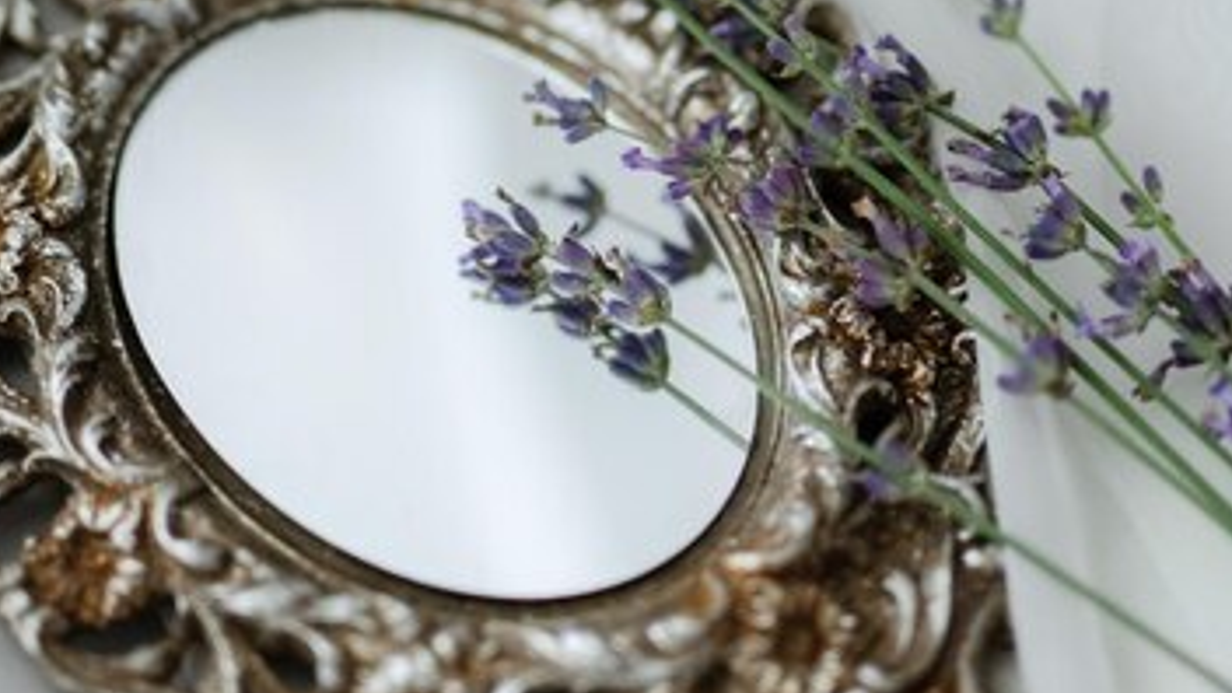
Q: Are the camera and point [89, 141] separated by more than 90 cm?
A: no
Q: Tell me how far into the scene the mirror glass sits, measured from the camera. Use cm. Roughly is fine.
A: 41 cm
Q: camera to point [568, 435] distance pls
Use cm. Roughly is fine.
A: 40 cm
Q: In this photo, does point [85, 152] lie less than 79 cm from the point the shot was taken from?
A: yes
